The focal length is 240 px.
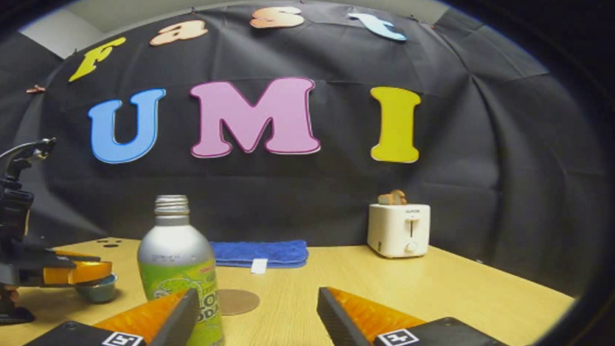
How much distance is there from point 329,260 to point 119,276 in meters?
0.463

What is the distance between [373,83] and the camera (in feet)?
2.268

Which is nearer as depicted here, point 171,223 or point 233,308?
point 171,223

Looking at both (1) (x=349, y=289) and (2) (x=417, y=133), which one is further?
(2) (x=417, y=133)

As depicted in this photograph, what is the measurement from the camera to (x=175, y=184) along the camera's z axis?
0.644 metres

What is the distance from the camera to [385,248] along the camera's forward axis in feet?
1.762

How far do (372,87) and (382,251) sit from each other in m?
0.524

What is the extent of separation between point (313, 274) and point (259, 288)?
0.122 m

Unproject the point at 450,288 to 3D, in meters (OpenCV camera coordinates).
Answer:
(0.264, 0.196, 0.324)

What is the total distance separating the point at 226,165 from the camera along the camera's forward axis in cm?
65.8

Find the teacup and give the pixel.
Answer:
(96, 289)

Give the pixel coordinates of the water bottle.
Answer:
[180, 275]

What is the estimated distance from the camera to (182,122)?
64.9cm

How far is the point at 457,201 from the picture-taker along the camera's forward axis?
2.304 feet

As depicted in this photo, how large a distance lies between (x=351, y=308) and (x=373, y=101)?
2.260 feet

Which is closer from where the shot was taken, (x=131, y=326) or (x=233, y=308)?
(x=131, y=326)

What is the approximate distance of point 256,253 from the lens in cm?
52.5

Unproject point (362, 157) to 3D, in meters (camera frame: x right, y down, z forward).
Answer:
(0.158, -0.055, 0.686)

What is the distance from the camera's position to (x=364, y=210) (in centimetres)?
68.8
